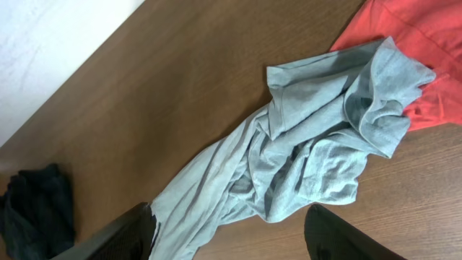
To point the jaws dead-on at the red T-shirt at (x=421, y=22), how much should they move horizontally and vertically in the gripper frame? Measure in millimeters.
right: 212 mm, up: 72 mm

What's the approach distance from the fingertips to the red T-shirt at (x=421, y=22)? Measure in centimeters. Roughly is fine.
approximately 21 cm

